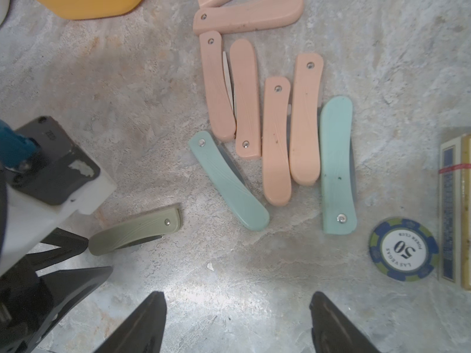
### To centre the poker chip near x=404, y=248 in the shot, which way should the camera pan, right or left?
Right

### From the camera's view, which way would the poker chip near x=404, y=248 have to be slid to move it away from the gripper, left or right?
Right

